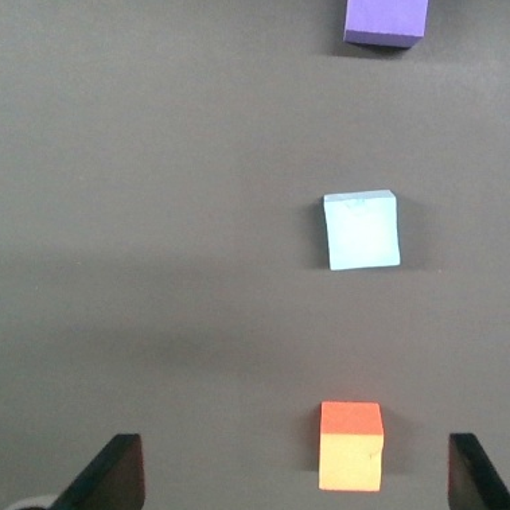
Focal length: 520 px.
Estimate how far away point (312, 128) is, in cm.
48.3
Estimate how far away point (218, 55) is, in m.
0.468
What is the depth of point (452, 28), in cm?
45.8
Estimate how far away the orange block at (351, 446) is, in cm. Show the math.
Actual size ≈ 8.5 cm
Edges: (350, 491), (352, 403)
Size in pixels = √((352 - 350)² + (491 - 403)²) = 88 px
Distance = focal length · actual size / size in pixels = 520 · 8.5 / 88 = 50.2 cm
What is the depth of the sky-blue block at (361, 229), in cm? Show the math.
Actual size ≈ 6.5 cm
Edges: (359, 193), (365, 267)
Size in pixels = √((365 - 359)² + (267 - 193)²) = 74 px
Distance = focal length · actual size / size in pixels = 520 · 6.5 / 74 = 45.7 cm
